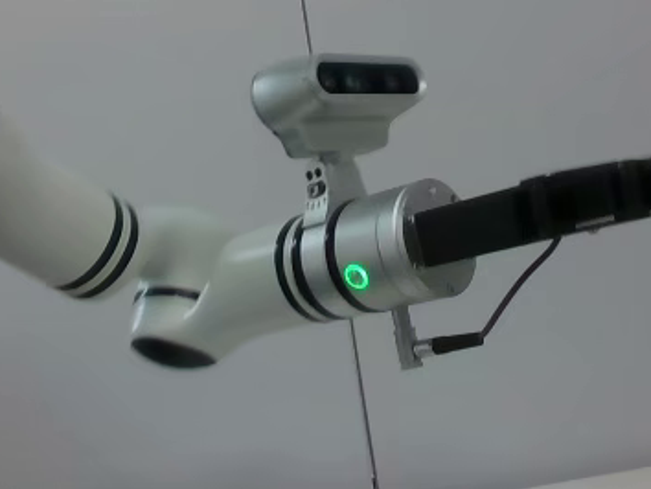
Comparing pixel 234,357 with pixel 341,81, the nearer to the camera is pixel 341,81.
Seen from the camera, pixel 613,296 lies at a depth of eight hundred seventy-nine millimetres.
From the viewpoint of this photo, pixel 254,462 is eight hundred fifty-three millimetres away.
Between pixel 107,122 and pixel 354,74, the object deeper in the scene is pixel 107,122.
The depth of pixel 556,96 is eight hundred sixty-eight millimetres.
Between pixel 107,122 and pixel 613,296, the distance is four hundred fourteen millimetres.
